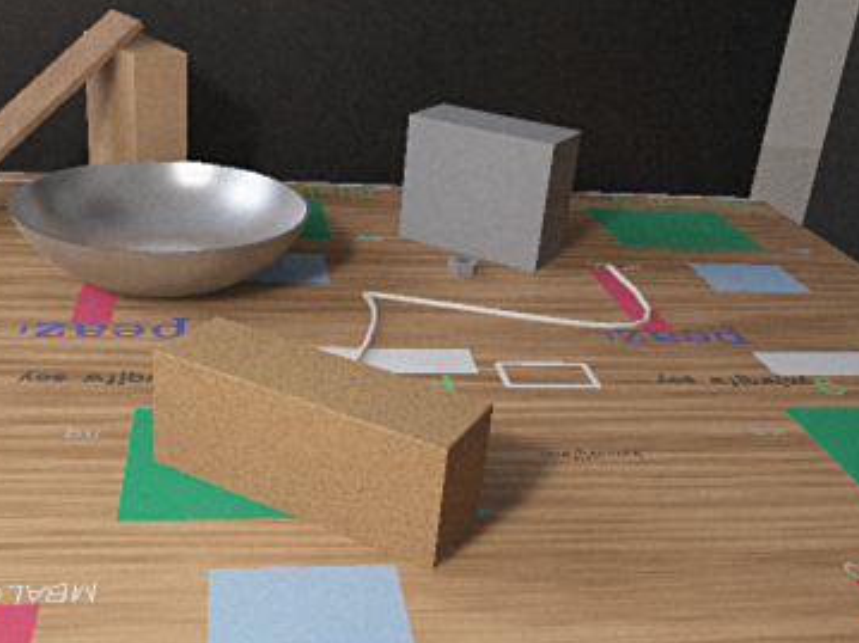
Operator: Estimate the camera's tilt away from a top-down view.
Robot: 66 deg
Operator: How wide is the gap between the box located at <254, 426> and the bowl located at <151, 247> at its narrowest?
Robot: 10.5 cm
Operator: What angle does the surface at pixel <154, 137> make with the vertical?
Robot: 0 deg
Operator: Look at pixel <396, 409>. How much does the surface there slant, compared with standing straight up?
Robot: 90 deg
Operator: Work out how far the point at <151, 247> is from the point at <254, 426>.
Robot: 30.7 cm
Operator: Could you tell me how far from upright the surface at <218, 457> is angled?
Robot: 0 deg
